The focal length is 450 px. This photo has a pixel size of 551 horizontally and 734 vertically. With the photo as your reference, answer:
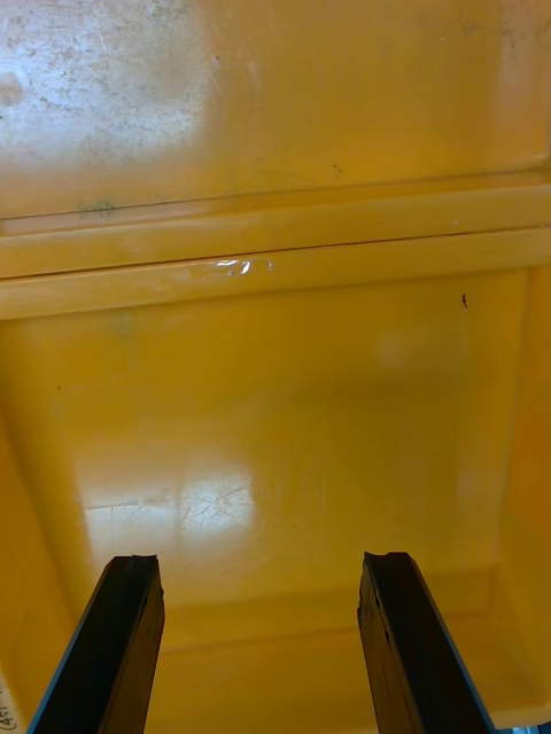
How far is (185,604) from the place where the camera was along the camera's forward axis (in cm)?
31.2

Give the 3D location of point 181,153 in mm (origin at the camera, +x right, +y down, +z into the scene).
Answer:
(-39, -96, 213)

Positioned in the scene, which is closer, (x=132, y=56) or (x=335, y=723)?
(x=132, y=56)

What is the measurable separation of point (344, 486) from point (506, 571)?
0.134m

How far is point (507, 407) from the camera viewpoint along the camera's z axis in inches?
10.74

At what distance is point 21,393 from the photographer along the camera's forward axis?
25.1cm

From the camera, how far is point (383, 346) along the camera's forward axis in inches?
10.01

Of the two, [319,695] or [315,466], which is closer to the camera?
[315,466]

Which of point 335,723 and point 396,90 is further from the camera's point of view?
point 335,723

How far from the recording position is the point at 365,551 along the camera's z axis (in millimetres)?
305

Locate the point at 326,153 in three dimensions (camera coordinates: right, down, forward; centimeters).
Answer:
(3.0, -9.8, 21.7)

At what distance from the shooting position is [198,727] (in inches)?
11.63

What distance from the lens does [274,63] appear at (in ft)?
0.665

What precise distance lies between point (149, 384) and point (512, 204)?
194 millimetres

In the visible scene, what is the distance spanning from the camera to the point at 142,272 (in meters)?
0.168

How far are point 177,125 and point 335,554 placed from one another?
276mm

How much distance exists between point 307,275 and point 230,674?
0.297m

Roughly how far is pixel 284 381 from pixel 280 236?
108mm

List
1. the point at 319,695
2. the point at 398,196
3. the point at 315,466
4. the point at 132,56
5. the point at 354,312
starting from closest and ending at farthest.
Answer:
1. the point at 398,196
2. the point at 132,56
3. the point at 354,312
4. the point at 315,466
5. the point at 319,695

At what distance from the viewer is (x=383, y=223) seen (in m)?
0.167

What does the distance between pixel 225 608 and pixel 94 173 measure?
0.949 ft

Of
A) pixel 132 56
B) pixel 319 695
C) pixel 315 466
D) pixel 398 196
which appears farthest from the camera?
pixel 319 695

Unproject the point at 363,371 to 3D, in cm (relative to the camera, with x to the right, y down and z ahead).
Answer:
(5.7, 0.9, 25.9)
